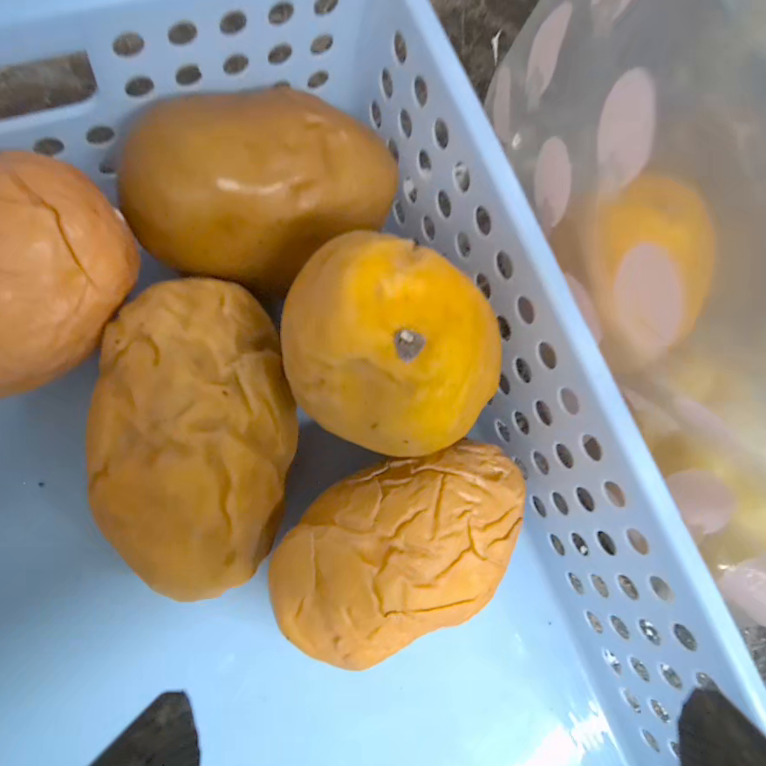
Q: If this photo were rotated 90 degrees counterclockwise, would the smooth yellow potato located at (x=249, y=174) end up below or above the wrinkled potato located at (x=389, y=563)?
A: below
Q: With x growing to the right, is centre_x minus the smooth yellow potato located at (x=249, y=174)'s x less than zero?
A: no
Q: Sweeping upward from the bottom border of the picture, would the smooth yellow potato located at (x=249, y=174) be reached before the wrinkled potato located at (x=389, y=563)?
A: no
